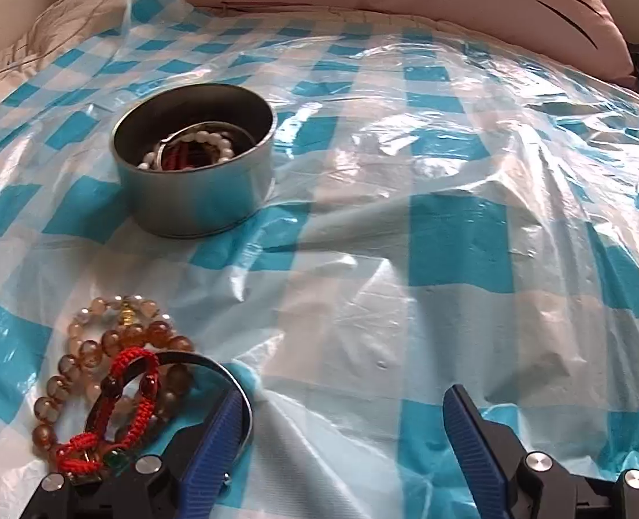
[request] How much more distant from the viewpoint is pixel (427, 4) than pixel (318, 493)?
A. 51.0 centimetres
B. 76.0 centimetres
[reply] A. 51.0 centimetres
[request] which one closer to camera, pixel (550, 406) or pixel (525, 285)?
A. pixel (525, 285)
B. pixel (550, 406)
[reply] B. pixel (550, 406)
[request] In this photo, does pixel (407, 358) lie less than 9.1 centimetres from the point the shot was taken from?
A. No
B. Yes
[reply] A. No
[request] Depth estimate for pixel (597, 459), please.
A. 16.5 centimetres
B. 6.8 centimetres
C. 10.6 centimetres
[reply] C. 10.6 centimetres
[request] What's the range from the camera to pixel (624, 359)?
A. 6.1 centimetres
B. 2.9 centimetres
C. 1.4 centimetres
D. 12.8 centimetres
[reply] D. 12.8 centimetres
